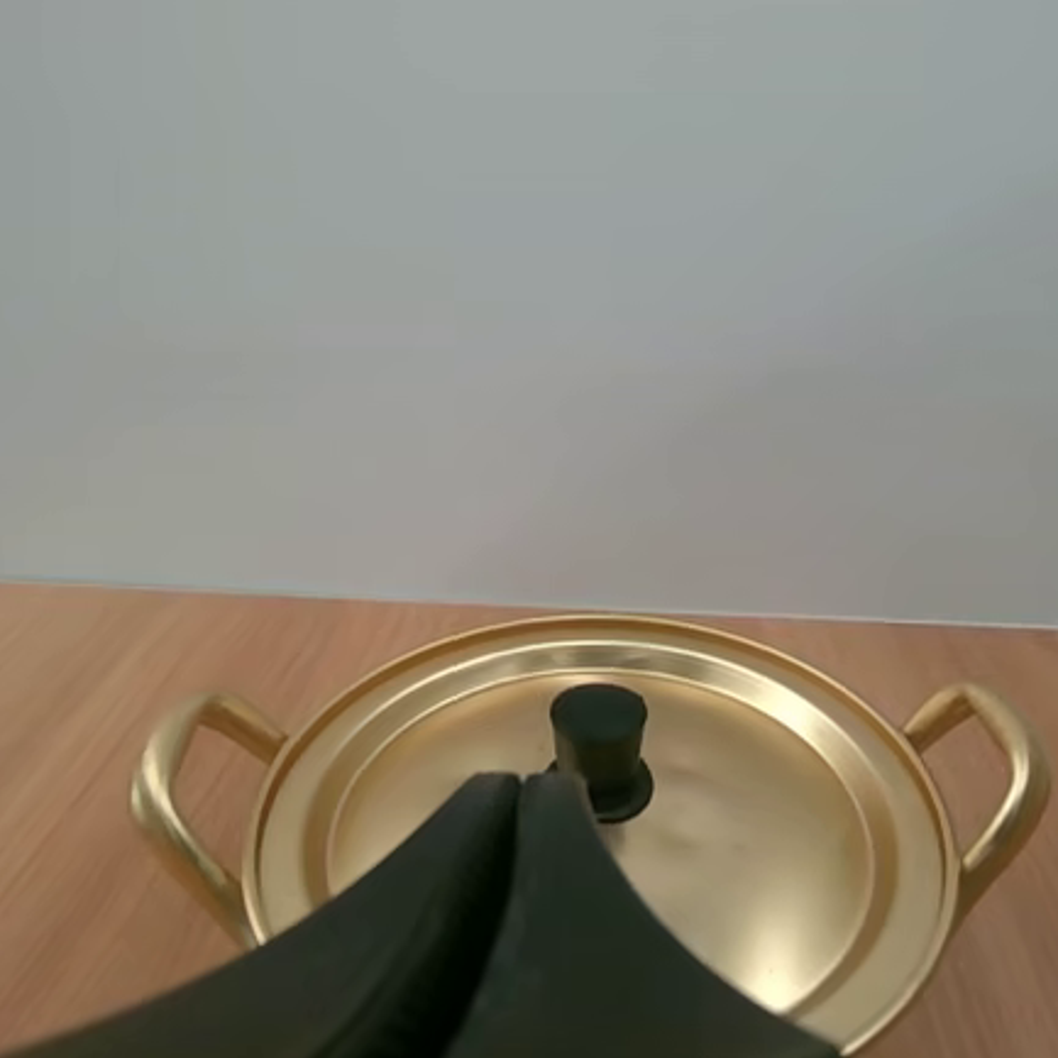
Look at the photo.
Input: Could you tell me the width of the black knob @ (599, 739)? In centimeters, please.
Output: 2.0
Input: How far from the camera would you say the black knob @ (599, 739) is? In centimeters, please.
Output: 21.3
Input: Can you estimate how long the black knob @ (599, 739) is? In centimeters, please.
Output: 3.2
